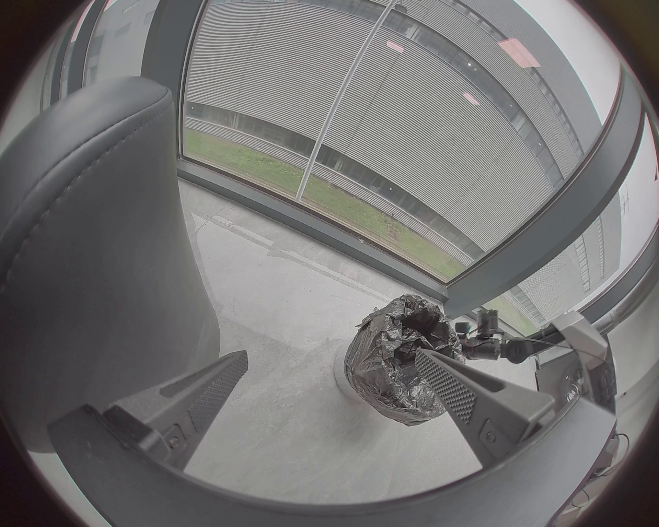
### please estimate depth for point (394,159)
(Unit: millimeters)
468 millimeters.

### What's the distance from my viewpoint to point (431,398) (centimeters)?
23.8 centimeters.

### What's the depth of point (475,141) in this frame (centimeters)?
35.8 centimeters.

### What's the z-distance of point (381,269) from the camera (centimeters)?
70.0 centimeters.

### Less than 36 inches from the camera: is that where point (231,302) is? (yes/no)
Yes.

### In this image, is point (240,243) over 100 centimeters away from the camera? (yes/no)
No.

